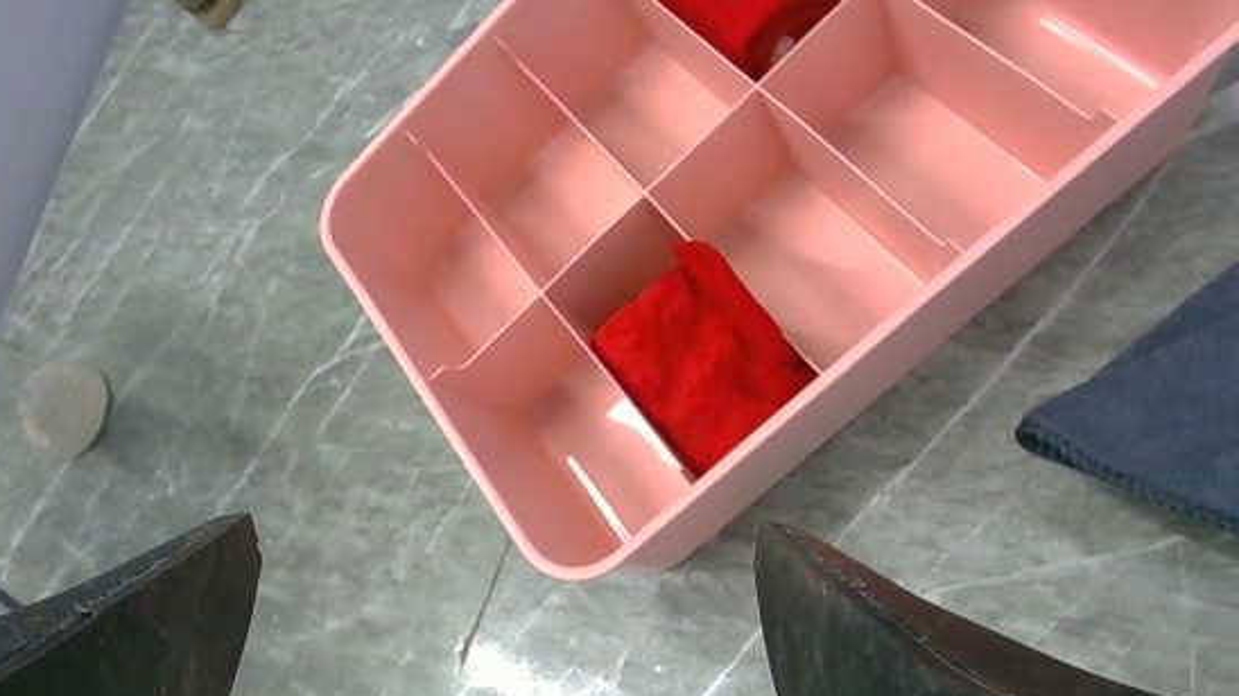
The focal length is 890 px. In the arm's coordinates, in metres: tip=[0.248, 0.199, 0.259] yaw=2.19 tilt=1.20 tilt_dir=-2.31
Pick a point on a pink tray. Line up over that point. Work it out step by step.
Pink tray: pixel (995, 82)
Spot straight below the gripper: (827, 619)
Gap right in the picture ≈ 0.088 m
Gap up in the picture ≈ 0.185 m
Picture right, in the arm's axes = (cos(yaw), sin(yaw)) = (cos(2.19), sin(2.19)) = (-0.580, 0.814)
Picture up, in the arm's axes = (-sin(yaw), cos(yaw)) = (-0.814, -0.580)
Move = gap right * picture right + gap up * picture up = 0.088 * (-0.580, 0.814) + 0.185 * (-0.814, -0.580) = (-0.202, -0.036) m
New position = tip + move = (0.248, 0.199) + (-0.202, -0.036) = (0.046, 0.163) m
Length of the move = sqrt((-0.202)^2 + (-0.036)^2) = 0.205 m
Lined up before moving (within 0.02 m)? 0.205 >= 0.02, so no
